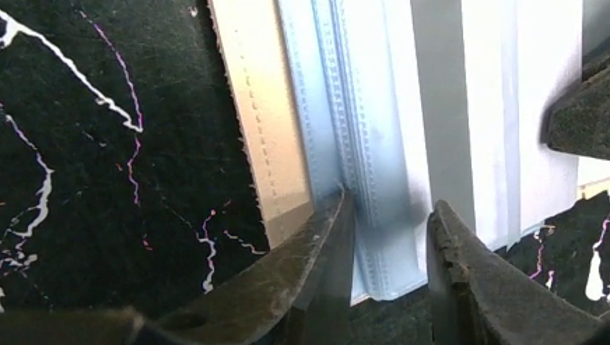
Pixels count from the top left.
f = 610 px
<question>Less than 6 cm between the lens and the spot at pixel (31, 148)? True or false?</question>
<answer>false</answer>
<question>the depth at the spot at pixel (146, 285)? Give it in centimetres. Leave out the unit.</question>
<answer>14.6</answer>
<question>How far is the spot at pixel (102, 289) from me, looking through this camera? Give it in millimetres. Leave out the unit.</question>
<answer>143</answer>
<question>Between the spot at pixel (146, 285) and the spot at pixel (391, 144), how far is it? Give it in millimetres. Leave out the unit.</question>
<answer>65</answer>
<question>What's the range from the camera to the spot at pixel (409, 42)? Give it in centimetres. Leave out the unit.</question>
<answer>13.3</answer>
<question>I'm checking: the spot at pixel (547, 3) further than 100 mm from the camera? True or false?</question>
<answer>true</answer>
